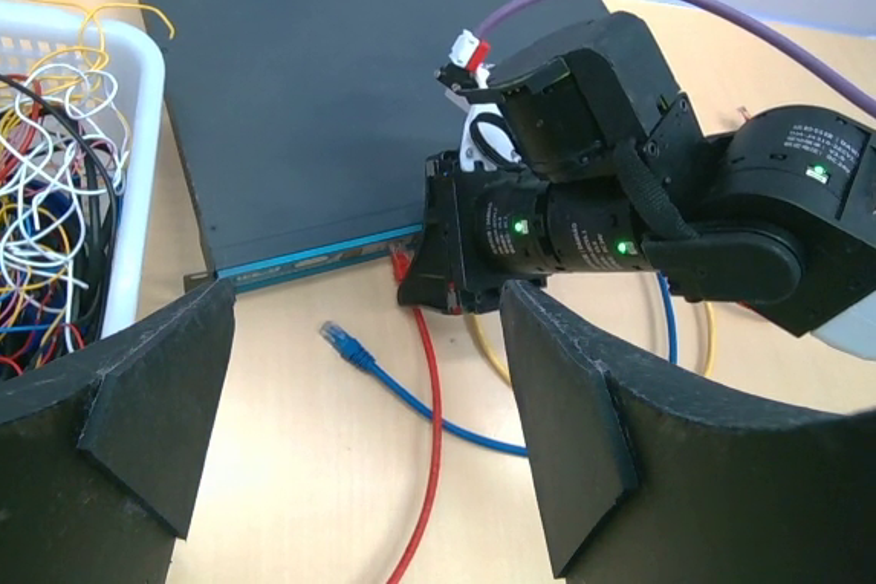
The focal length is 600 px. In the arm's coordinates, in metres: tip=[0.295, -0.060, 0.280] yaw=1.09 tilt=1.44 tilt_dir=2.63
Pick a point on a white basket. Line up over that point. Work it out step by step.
White basket: at (5, 34)
Going straight down, the gripper lands at: (279, 466)
Error right in the image: about -0.192 m
Error up in the image: about 0.216 m
Image right, in the arm's axes = (cos(yaw), sin(yaw)) = (cos(1.09), sin(1.09)) = (0.462, 0.887)
Image up, in the arm's axes = (-sin(yaw), cos(yaw)) = (-0.887, 0.462)
Move = error right * image right + error up * image up = -0.192 * (0.462, 0.887) + 0.216 * (-0.887, 0.462) = (-0.280, -0.071) m
New position = tip + move = (0.295, -0.060) + (-0.280, -0.071) = (0.015, -0.131) m
Distance to move = sqrt((-0.280)^2 + (-0.071)^2) = 0.289 m
Lined up to begin with (within 0.02 m)? 0.289 >= 0.02, so no
